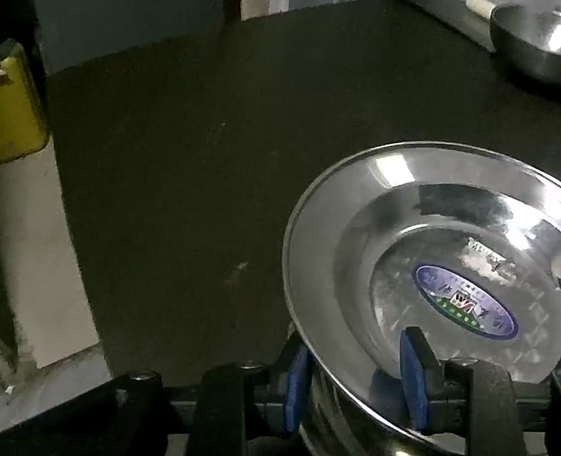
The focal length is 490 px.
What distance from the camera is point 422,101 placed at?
376 mm

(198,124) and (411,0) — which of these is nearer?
(198,124)

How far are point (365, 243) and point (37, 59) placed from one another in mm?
1594

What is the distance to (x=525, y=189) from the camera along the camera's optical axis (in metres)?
0.212

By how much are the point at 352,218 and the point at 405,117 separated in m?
0.192

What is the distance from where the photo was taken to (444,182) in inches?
8.57

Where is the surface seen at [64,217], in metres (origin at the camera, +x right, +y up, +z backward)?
(-0.638, 0.029, -1.346)

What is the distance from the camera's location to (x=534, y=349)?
0.179 meters

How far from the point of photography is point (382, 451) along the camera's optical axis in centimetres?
14.9

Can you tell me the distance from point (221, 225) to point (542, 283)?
6.98 inches

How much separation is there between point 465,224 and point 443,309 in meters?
0.047

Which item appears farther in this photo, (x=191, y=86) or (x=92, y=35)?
(x=92, y=35)

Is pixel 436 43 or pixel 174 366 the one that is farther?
pixel 436 43

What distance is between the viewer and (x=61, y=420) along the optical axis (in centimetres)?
8.1

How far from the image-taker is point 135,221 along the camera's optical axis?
11.47 inches

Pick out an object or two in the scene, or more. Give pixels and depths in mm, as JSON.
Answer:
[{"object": "black table", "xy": [220, 165], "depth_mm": 325}, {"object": "steel plate", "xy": [458, 230], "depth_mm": 213}]

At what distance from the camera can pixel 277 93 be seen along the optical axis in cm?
38.6

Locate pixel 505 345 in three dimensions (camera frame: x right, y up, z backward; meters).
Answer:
(0.090, -0.048, -0.180)
